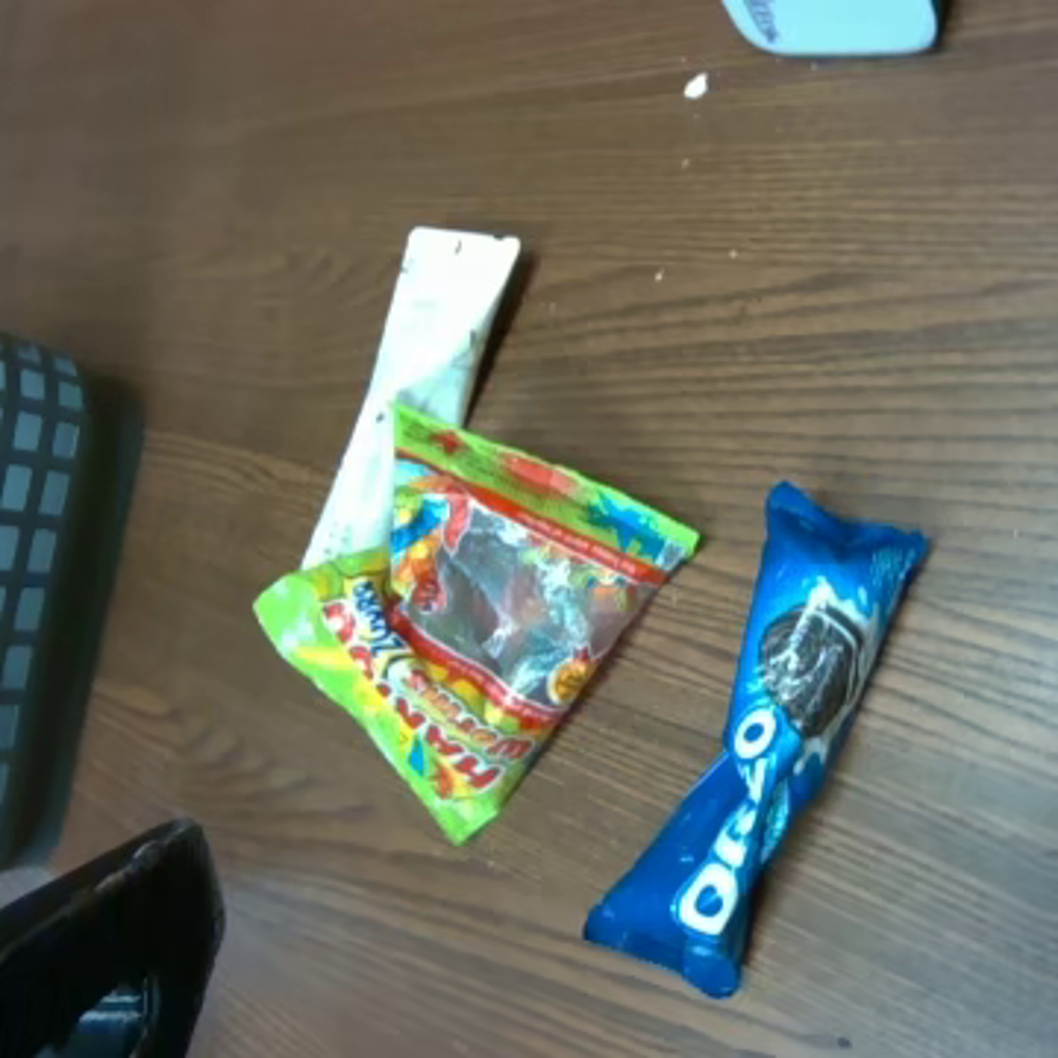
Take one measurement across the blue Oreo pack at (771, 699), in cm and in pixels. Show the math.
True size ~ 17.5 cm
Endpoints: (659, 963), (849, 520)
Size in pixels = sqrt((849 - 659)**2 + (963 - 520)**2) = 482 px
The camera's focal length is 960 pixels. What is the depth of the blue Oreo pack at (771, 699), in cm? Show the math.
Depth = focal length * true size / size in pixels = 960 * 17.5 / 482 = 34.9 cm
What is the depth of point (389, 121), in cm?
55.0
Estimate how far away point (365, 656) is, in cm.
40.2
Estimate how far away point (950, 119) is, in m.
0.369
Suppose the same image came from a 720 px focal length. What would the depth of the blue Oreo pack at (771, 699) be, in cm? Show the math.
Depth = focal length * true size / size in pixels = 720 * 17.5 / 482 = 26.1 cm
